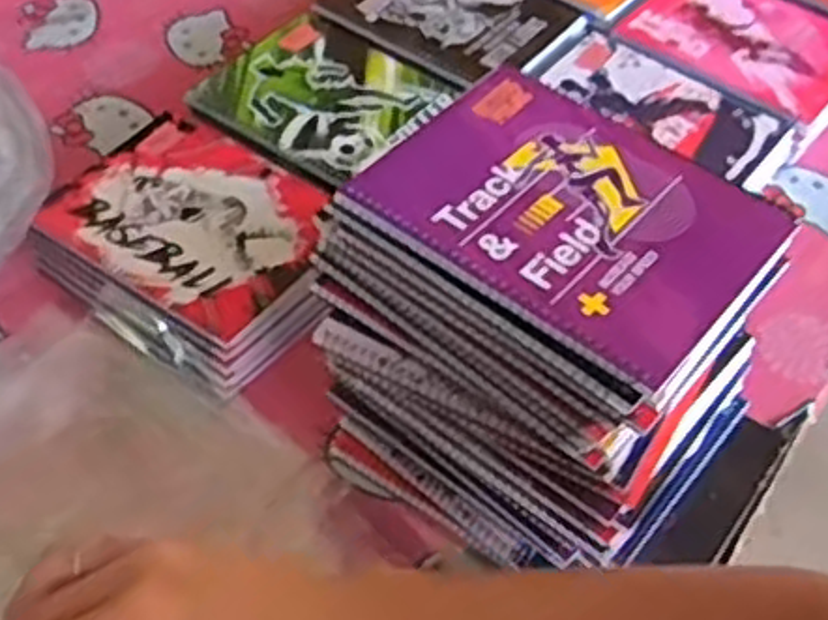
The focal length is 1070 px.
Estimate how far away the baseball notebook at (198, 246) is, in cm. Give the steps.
Opposite edges: (94, 167), (292, 284)
Real span ≈ 16.9 cm
Apparent span = √((292 − 94)² + (284 − 167)²) = 230 px
Distance = focal length × real span / apparent span = 1070 × 16.9 / 230 = 78.6 cm
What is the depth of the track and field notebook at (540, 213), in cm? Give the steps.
Opposite edges: (425, 123), (731, 314)
Real span ≈ 18.8 cm
Apparent span = √((731 − 425)² + (314 − 123)²) = 361 px
Distance = focal length × real span / apparent span = 1070 × 18.8 / 361 = 55.7 cm
